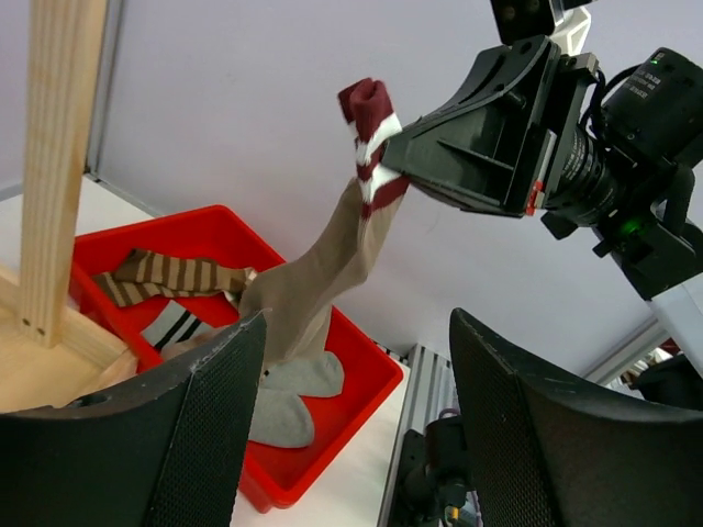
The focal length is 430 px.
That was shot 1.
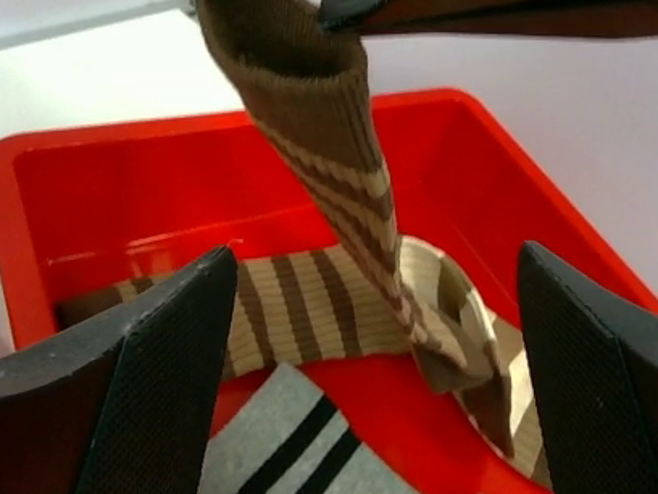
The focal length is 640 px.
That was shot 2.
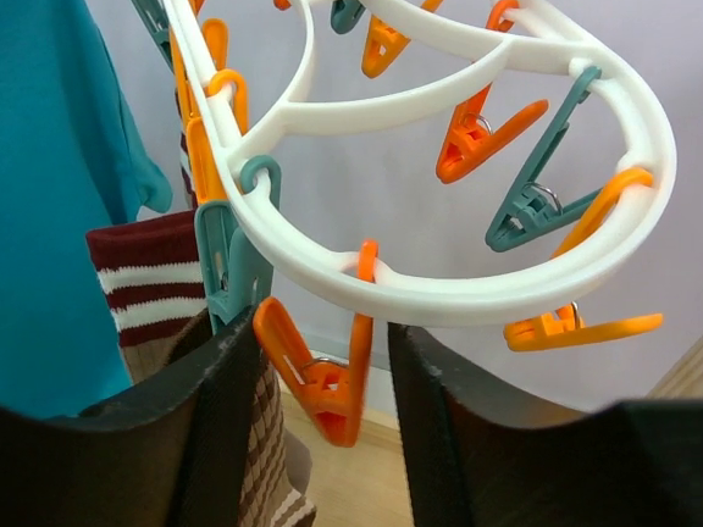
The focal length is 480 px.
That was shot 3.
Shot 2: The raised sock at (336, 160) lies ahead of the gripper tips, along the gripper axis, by 0.02 m.
